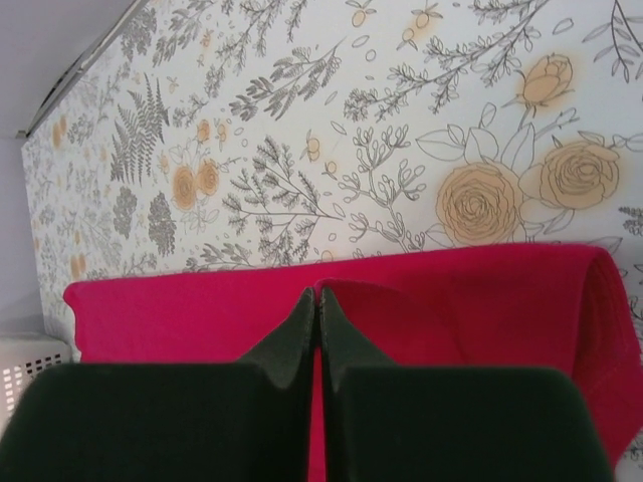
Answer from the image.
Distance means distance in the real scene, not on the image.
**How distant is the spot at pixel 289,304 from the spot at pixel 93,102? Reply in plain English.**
The spot at pixel 93,102 and the spot at pixel 289,304 sit about 0.401 metres from each other.

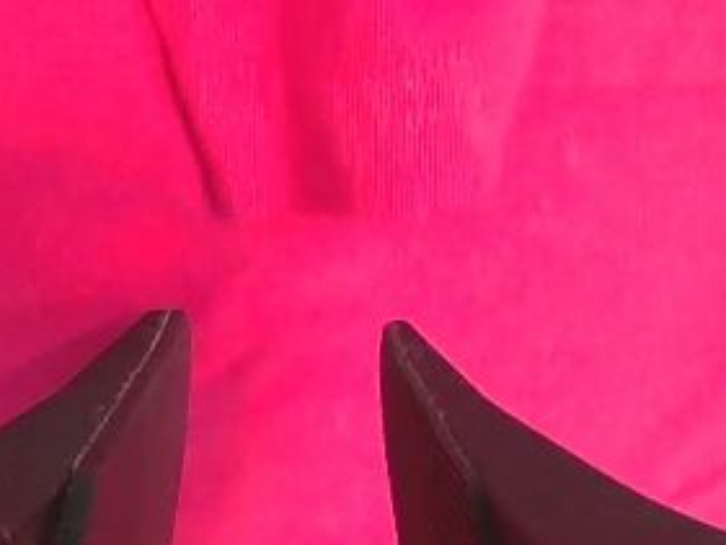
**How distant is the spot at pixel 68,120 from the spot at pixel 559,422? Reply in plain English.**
The spot at pixel 559,422 and the spot at pixel 68,120 sit about 0.135 metres from each other.

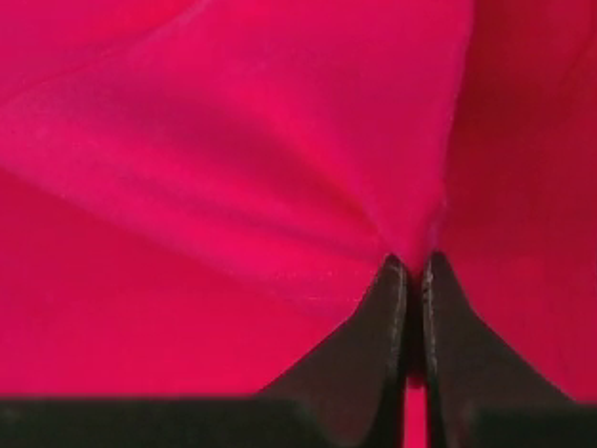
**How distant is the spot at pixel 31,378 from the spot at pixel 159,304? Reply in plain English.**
The spot at pixel 159,304 and the spot at pixel 31,378 sit about 0.077 metres from each other.

